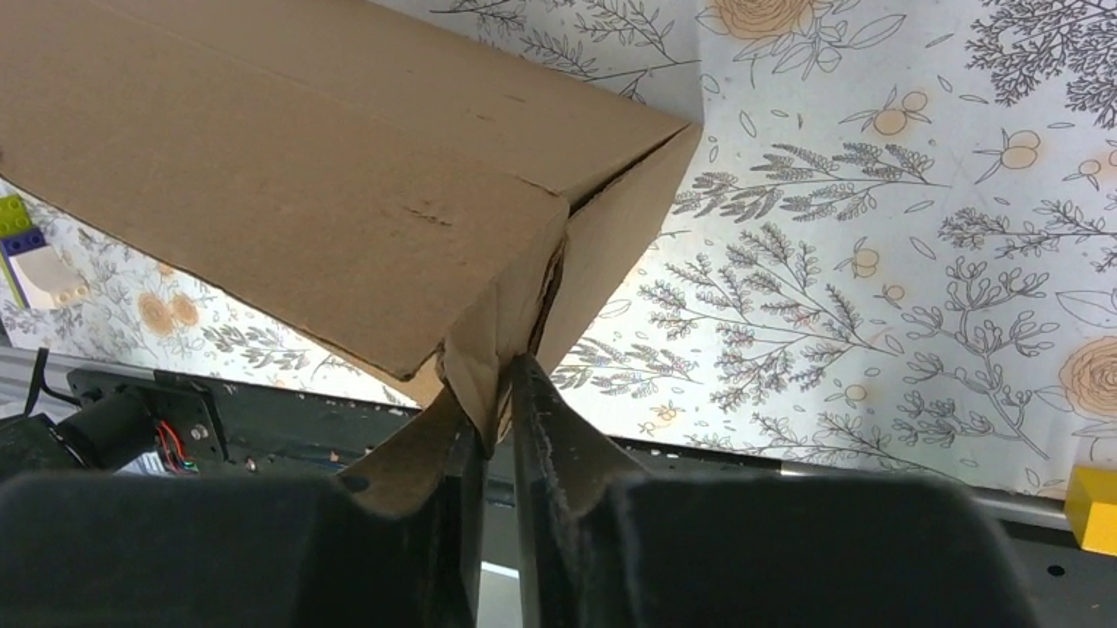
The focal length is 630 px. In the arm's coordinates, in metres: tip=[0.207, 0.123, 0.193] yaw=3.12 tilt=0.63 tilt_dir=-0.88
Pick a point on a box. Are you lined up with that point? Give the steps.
Box: pixel (413, 190)
Where the gripper would land if lowered vertically: (661, 194)
Error right in the image ≈ -0.013 m
Error up in the image ≈ 0.043 m
Image right, in the arm's axes = (cos(yaw), sin(yaw)) = (cos(3.12), sin(3.12)) = (-1.000, 0.022)
Image up, in the arm's axes = (-sin(yaw), cos(yaw)) = (-0.022, -1.000)
Move = error right × image right + error up × image up = -0.013 × (-1.000, 0.022) + 0.043 × (-0.022, -1.000) = (0.012, -0.043) m
New position = tip + move = (0.207, 0.123) + (0.012, -0.043) = (0.219, 0.080) m
Distance to move = √(0.012² + (-0.043)²) = 0.045 m
Lined up (within 0.02 m)? 0.045 ≥ 0.02, so no
